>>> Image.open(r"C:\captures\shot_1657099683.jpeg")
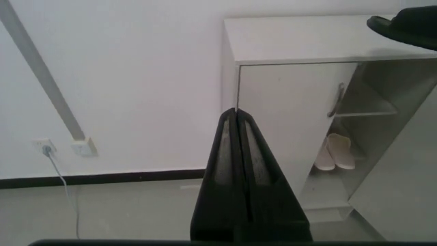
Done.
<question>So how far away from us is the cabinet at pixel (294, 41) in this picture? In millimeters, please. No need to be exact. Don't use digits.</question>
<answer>four hundred eighty millimetres</answer>
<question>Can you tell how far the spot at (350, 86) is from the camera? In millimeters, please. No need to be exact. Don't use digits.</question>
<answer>seven hundred thirty-seven millimetres</answer>
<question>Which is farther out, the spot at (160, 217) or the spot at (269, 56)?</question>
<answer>the spot at (160, 217)</answer>
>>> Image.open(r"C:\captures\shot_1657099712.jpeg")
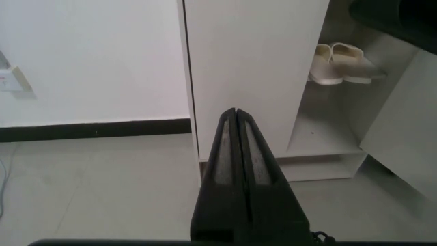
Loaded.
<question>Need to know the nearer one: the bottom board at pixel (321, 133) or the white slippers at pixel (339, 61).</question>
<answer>the white slippers</answer>
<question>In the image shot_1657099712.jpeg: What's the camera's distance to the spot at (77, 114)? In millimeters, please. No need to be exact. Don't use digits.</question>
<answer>seven hundred ninety-seven millimetres</answer>
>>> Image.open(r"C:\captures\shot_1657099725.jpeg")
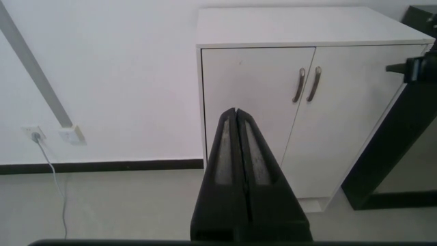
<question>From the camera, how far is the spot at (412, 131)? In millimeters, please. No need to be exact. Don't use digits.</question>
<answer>six hundred seventy-six millimetres</answer>
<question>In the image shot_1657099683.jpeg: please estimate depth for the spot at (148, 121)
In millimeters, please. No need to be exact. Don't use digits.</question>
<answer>eight hundred fifty millimetres</answer>
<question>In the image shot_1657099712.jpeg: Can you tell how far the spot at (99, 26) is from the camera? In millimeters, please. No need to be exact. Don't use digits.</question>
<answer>six hundred seventeen millimetres</answer>
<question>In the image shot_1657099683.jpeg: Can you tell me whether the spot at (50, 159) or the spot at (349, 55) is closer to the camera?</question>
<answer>the spot at (349, 55)</answer>
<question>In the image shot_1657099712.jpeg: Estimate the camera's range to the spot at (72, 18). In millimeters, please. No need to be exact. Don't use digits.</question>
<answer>six hundred one millimetres</answer>
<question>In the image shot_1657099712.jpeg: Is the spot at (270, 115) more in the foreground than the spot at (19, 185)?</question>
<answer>yes</answer>
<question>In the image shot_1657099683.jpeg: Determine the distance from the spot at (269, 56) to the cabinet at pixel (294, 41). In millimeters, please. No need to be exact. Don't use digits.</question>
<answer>one hundred one millimetres</answer>
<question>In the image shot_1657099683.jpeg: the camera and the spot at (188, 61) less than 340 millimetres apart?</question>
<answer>no</answer>
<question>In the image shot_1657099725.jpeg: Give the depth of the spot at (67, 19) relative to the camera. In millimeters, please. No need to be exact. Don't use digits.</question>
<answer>six hundred fifty-six millimetres</answer>
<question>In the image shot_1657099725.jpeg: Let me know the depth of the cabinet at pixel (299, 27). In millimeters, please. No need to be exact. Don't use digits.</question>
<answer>five hundred seventeen millimetres</answer>
